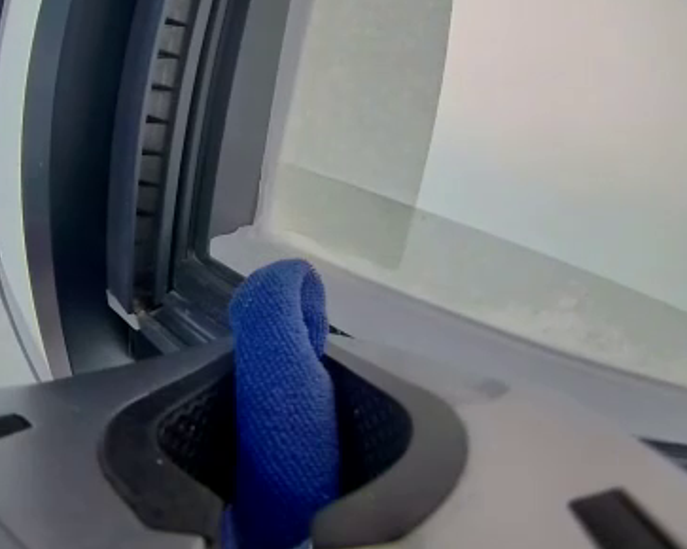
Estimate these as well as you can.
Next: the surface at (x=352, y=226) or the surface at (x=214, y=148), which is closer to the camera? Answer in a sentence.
That would be the surface at (x=214, y=148).
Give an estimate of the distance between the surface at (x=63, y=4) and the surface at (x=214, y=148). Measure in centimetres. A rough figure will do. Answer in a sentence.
It comes to 11 centimeters.
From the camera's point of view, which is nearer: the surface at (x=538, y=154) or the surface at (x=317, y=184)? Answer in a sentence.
The surface at (x=538, y=154) is closest.
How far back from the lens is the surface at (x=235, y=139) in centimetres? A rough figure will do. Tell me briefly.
Roughly 12 centimeters from the viewpoint.
